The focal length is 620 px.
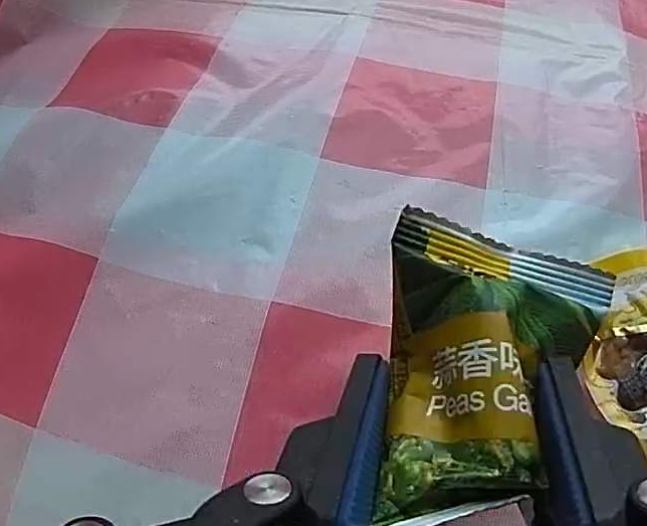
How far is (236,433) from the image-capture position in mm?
157

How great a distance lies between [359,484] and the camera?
8.5 cm

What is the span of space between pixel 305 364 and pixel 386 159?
0.251 feet

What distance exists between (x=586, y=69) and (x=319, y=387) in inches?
6.72

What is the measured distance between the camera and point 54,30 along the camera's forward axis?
0.802 feet

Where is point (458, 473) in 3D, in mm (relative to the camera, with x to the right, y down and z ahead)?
(20, 33, 92)

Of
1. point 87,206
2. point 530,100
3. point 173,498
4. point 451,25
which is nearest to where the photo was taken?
point 173,498

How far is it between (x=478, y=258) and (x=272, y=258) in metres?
0.08

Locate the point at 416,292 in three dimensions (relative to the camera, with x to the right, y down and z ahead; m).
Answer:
(0.017, 0.006, 0.117)

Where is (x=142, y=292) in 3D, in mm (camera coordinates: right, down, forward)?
(-54, 9, 178)

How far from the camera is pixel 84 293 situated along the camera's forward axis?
0.586 ft

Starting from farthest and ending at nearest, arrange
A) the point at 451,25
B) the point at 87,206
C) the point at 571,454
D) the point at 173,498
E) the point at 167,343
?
the point at 451,25 → the point at 87,206 → the point at 167,343 → the point at 173,498 → the point at 571,454

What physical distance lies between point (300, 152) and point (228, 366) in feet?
0.26

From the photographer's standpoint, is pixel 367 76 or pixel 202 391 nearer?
pixel 202 391

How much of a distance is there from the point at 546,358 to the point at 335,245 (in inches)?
3.52

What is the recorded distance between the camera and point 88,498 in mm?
147

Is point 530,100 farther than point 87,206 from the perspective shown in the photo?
Yes

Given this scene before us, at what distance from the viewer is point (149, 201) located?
195 mm

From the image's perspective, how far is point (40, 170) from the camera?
20.3 cm

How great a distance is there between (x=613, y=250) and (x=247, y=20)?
172 mm

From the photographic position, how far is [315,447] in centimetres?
9.4

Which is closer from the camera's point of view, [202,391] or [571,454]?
[571,454]

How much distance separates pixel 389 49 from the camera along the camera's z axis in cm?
23.6
